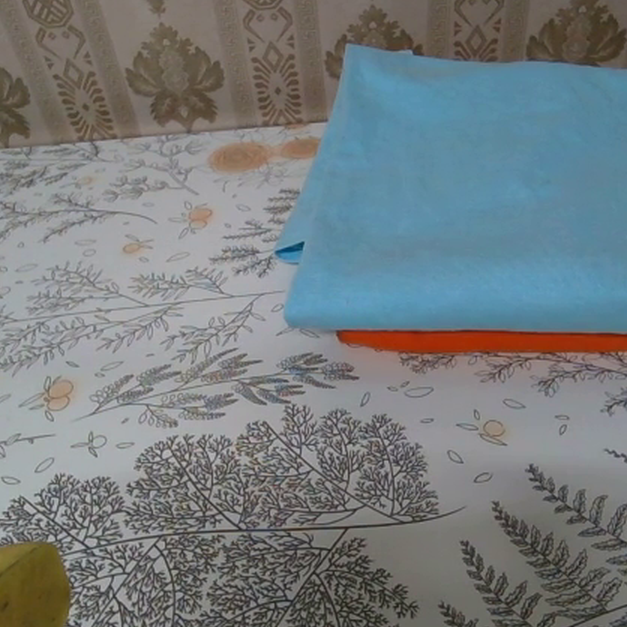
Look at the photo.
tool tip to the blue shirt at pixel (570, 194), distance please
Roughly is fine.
8 inches.

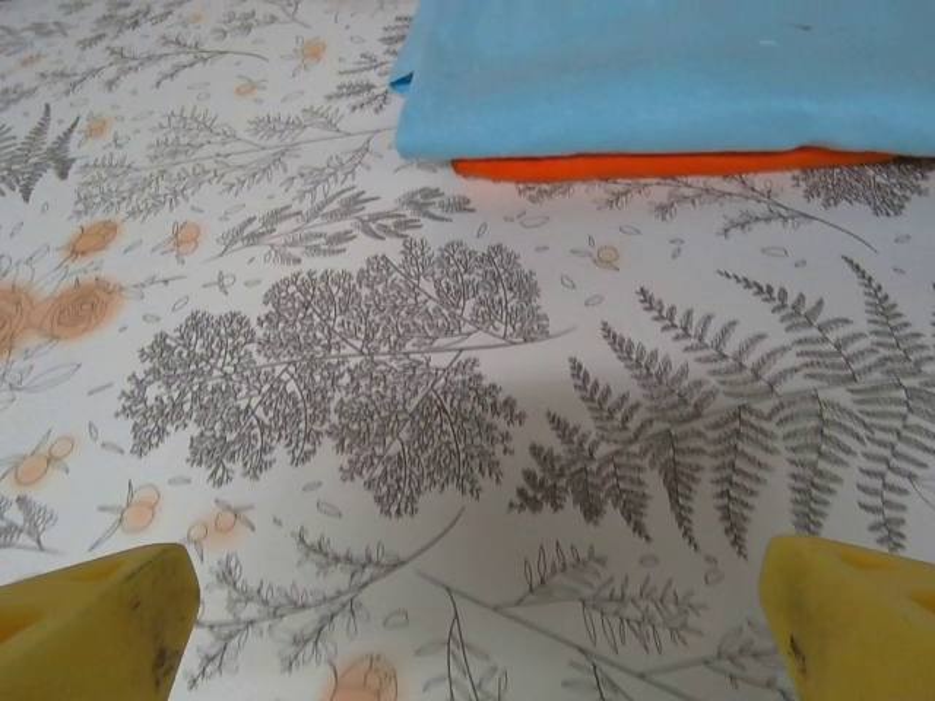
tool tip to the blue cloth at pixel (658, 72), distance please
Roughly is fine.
7 inches.

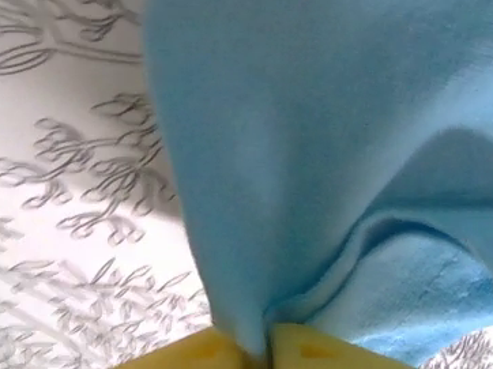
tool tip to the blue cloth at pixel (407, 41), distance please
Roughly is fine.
2 inches.

